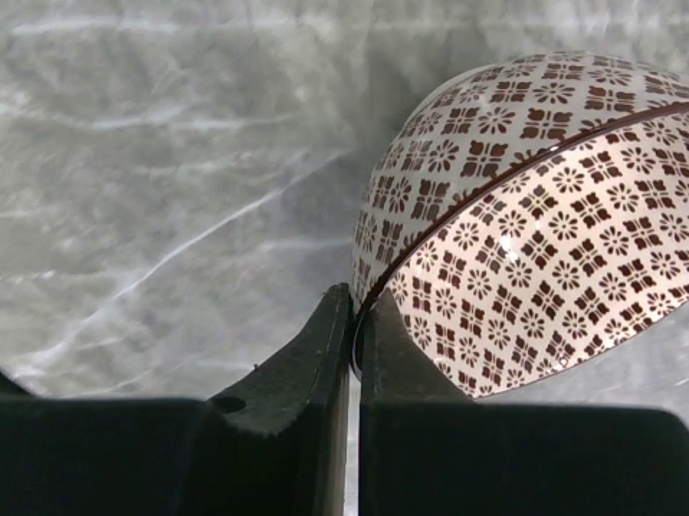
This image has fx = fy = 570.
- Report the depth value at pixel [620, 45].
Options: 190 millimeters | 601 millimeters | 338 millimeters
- 190 millimeters
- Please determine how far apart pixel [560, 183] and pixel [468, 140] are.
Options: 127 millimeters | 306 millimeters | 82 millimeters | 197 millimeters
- 82 millimeters
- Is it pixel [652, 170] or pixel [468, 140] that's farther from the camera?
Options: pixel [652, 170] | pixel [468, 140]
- pixel [652, 170]
